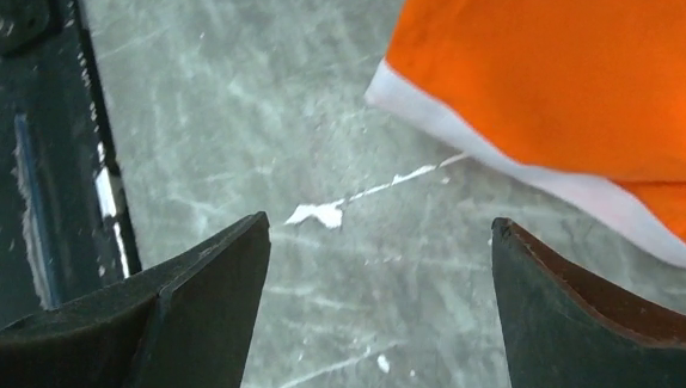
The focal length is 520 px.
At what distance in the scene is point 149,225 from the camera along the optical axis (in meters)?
0.328

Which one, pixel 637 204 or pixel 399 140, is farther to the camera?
pixel 399 140

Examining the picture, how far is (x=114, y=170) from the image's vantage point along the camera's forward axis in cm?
34.2

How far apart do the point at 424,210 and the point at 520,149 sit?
0.066m

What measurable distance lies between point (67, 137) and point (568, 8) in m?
0.316

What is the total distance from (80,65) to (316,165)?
18.7cm

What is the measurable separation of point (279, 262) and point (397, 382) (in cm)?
8.9

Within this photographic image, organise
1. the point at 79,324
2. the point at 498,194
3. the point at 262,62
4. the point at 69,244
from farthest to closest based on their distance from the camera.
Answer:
1. the point at 69,244
2. the point at 262,62
3. the point at 498,194
4. the point at 79,324

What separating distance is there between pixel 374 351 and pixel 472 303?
5.7 cm

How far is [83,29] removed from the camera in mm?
359

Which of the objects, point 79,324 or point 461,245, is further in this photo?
point 461,245

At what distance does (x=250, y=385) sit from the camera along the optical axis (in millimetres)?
296

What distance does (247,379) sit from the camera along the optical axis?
0.297 m

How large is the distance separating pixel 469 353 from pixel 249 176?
0.152 meters

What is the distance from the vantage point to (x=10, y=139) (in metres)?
0.372

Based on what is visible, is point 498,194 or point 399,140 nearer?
point 498,194

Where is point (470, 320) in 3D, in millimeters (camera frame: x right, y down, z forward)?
(61, 60, 247)

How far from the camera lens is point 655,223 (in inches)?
7.76

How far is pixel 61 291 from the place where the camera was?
35.3 centimetres

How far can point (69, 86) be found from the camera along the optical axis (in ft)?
1.174

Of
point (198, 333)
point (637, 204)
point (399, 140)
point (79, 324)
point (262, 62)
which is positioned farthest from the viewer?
point (262, 62)

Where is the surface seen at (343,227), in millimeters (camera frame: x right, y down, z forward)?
(1, 17, 275)

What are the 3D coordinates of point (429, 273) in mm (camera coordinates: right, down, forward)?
(43, 39, 255)
